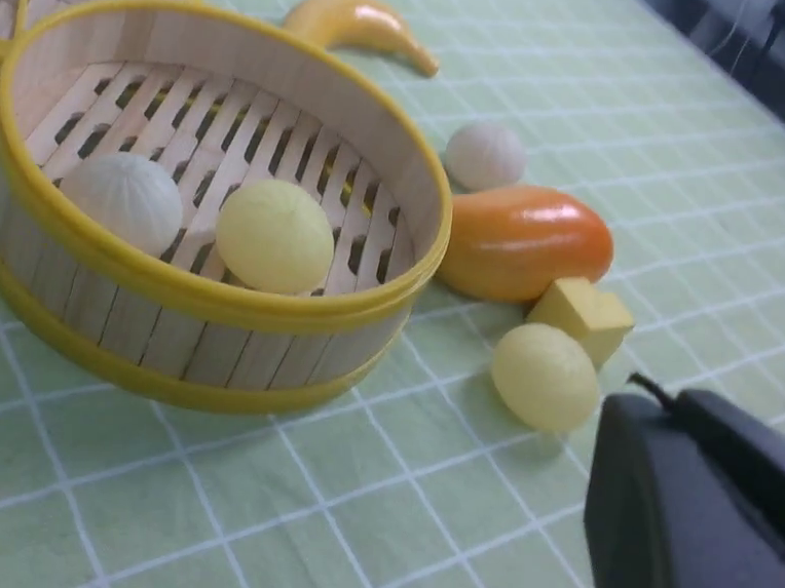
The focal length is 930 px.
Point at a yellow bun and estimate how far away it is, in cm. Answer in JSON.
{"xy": [543, 370], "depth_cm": 43.3}
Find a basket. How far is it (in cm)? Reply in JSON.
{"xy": [173, 81], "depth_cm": 50.0}
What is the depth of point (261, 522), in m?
0.35
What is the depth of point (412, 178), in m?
0.48
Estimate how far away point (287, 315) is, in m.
0.35
